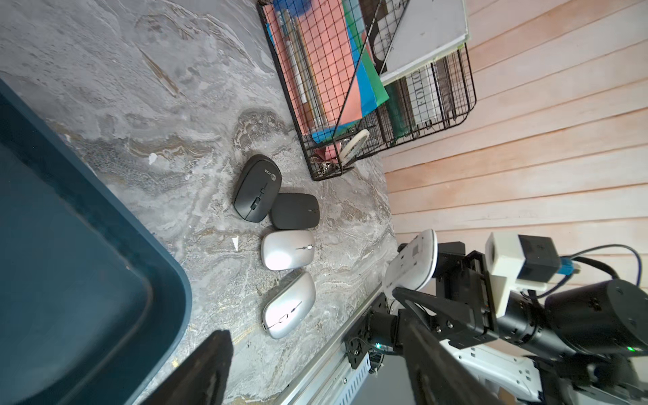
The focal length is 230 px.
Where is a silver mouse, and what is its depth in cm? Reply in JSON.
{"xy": [289, 307], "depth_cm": 33.8}
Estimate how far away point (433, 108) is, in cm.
45.2
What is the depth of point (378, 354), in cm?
53.9
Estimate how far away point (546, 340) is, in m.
0.251
